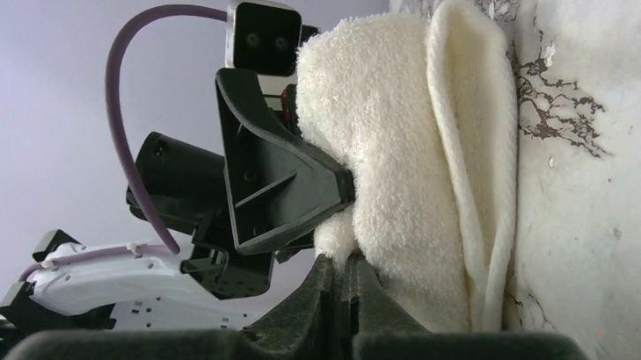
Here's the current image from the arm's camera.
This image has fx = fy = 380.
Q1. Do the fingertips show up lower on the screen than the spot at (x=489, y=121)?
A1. yes

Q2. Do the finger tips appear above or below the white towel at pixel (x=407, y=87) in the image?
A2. below

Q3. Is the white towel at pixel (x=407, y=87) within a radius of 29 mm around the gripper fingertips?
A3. no

